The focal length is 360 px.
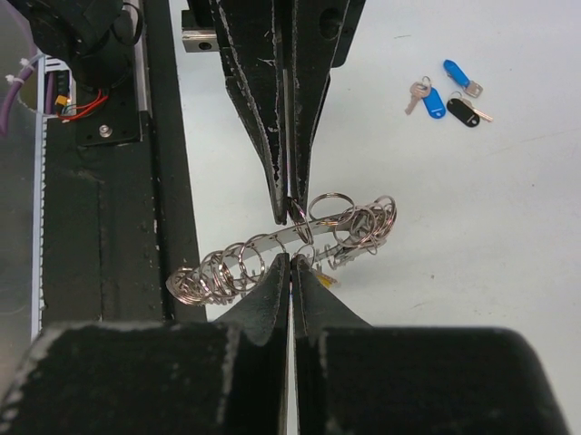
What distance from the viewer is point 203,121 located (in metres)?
0.440

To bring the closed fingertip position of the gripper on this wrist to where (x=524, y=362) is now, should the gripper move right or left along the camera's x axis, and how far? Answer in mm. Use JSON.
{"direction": "right", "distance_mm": 22}

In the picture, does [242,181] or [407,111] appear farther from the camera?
[407,111]

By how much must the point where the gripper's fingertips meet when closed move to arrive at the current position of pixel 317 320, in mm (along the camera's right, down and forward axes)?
(6, 6, -70)

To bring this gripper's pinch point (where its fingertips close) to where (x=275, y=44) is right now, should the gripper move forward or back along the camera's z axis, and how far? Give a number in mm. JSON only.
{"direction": "back", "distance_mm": 23}

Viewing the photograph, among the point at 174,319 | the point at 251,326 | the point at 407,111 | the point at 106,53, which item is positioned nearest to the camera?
the point at 251,326

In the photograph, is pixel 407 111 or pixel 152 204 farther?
pixel 407 111

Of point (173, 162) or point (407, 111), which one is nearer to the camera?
point (173, 162)

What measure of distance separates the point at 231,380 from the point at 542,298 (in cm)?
46.2

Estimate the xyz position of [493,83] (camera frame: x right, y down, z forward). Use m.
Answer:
(0.273, -0.187, 0.483)

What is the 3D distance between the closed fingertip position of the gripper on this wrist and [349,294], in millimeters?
249

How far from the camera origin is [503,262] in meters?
0.404

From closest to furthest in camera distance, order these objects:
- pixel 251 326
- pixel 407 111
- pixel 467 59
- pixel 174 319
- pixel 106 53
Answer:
pixel 251 326 → pixel 174 319 → pixel 106 53 → pixel 407 111 → pixel 467 59

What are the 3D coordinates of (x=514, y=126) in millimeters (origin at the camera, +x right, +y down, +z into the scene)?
(289, -123, 462)

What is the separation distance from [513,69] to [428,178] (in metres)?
0.225

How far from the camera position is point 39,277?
36.5 centimetres

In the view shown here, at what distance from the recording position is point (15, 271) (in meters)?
0.367

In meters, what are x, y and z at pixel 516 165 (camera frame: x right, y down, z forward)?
(0.280, -0.069, 0.444)

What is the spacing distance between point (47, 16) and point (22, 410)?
15.98 inches

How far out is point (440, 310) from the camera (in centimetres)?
38.3

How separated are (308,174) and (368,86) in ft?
1.189

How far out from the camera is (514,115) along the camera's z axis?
0.468m

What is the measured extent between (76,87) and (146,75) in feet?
0.276

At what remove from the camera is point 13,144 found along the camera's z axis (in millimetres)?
412

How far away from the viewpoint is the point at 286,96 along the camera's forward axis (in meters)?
0.137

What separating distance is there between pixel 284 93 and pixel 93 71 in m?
0.365

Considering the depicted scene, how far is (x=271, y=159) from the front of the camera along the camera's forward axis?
147 millimetres
